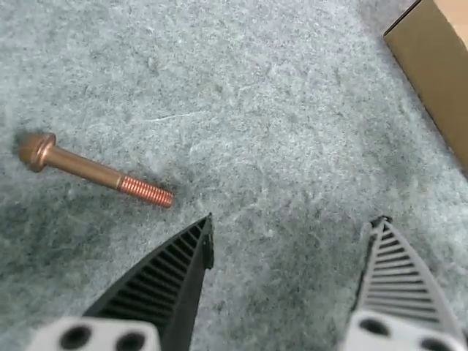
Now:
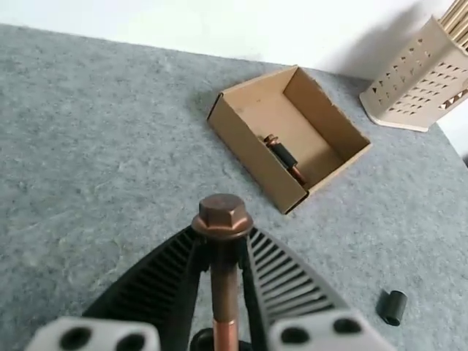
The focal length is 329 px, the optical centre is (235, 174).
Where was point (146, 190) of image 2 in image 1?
[301, 109]
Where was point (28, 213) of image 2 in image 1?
[156, 101]
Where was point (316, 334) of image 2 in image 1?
on the gripper
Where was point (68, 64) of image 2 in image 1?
out of view
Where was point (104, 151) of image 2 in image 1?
[253, 44]
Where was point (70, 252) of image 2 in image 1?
[201, 167]
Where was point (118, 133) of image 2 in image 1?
[272, 25]
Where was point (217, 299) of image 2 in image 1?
moved
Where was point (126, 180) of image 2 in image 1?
[277, 89]
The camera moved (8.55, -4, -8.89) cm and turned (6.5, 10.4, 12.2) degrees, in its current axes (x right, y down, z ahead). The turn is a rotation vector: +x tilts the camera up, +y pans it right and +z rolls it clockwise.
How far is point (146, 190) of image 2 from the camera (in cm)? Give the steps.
In image 1: (301, 109)
Lens distortion: small
Without the rotation = (301, 109) rotated by (-6.5, -10.4, -12.2) degrees = (229, 142)
Shift in x = 229 - 146 = 83 px
Pixels from centre = 229 - 235 = -6 px
Depth = (focal length * move right - pixels from centre * move ahead) / shift = (329 * 8.55 - (-6) * (-8.89)) / 83 = (2812.95 - 53.34) / 83 = 2759.61 / 83 = 33.2 cm
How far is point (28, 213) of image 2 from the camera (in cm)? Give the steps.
In image 1: (156, 101)
Lens distortion: small
Without the rotation = (156, 101) rotated by (-6.5, -10.4, -12.2) degrees = (81, 161)
Shift in x = 81 - 28 = 53 px
Pixels from centre = 81 - 235 = -154 px
Depth = (focal length * move right - pixels from centre * move ahead) / shift = (329 * 8.55 - (-154) * (-8.89)) / 53 = (2812.95 - 1369.06) / 53 = 1443.89 / 53 = 27.2 cm
